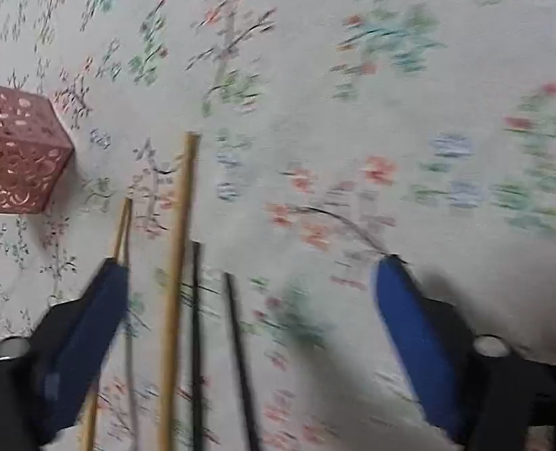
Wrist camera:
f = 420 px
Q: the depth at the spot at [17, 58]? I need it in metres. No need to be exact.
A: That's 0.31 metres.
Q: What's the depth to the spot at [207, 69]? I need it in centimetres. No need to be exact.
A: It's about 20 centimetres away.
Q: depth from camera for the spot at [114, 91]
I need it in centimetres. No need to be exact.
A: Approximately 24 centimetres.
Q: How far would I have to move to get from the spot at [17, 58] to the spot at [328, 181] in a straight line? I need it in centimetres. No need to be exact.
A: Estimated: 33 centimetres.
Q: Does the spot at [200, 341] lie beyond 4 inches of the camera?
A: Yep.
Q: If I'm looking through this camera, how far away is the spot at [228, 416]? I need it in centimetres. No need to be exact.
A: It's 19 centimetres away.
